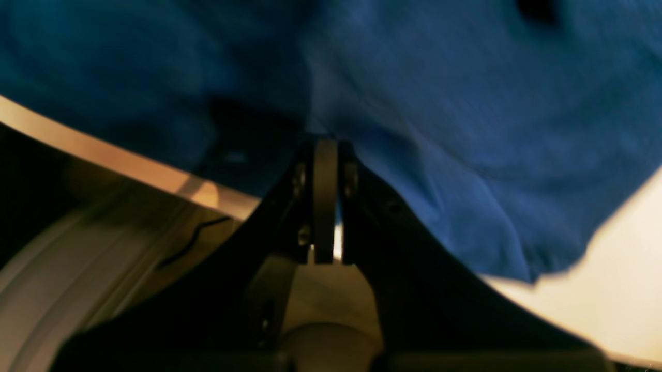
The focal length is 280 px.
[request] Which is nearer to us in this shot, pixel <421, 233> or pixel <359, 80>?
[reply] pixel <421, 233>
[request] Quick one: depth of pixel <369, 42> (centimetres)? Leave out the unit.
[reply] 11.9
[request] How far off is pixel <455, 270> from pixel <421, 233> (centimetres)? Leave out the unit.
[reply] 1.3
